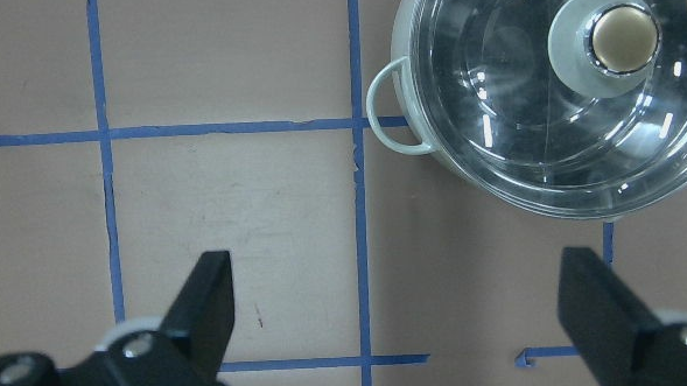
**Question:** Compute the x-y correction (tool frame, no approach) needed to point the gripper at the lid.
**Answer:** 113 mm to the right, then 53 mm up.

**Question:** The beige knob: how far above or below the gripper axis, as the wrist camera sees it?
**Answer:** 61 mm up.

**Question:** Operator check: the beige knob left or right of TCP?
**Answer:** Right.

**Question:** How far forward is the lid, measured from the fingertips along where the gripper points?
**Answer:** Roughly 195 mm.

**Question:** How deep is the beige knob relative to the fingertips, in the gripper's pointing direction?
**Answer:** Roughly 178 mm.

